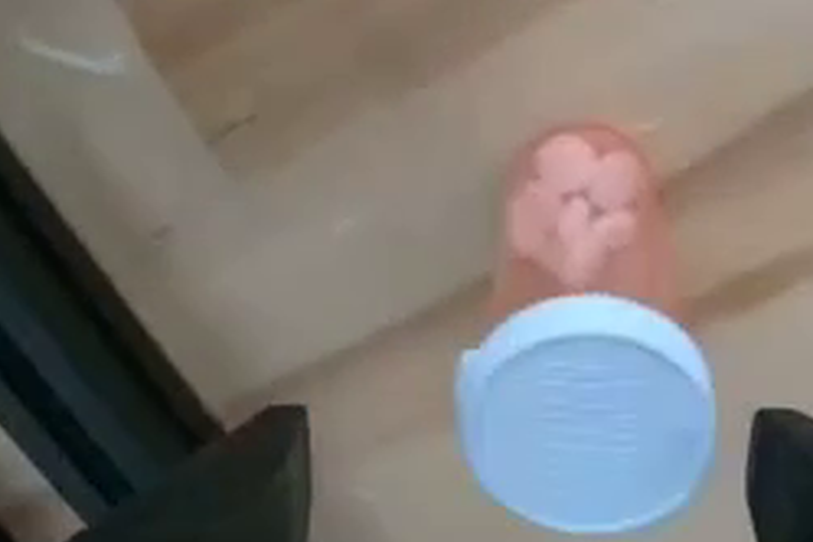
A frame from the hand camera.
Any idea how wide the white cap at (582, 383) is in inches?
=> about 1.1 inches
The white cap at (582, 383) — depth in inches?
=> about 4.6 inches
